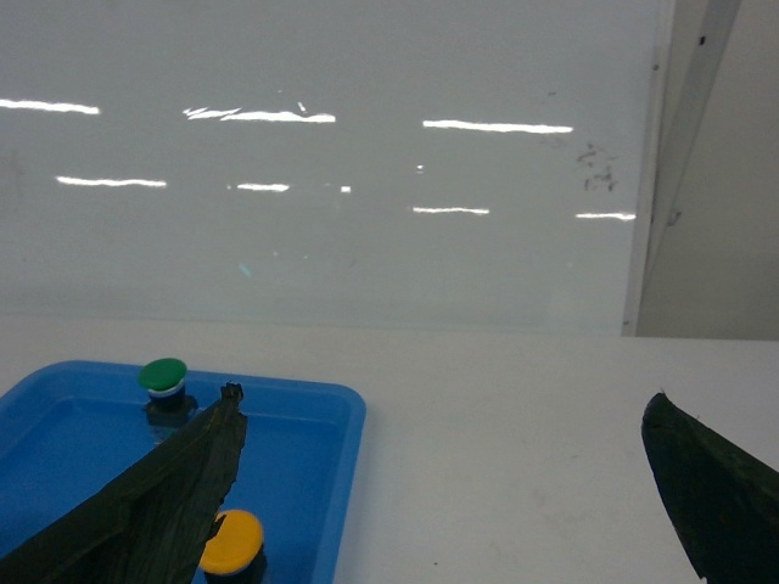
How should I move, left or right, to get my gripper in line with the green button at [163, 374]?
left
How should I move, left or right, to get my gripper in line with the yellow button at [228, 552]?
left
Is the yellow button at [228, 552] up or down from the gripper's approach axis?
down
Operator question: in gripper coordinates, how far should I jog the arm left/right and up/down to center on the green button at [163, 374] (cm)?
left 20.7cm, down 18.0cm
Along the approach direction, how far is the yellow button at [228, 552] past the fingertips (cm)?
9.3cm
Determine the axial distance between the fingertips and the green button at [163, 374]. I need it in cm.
24.3cm
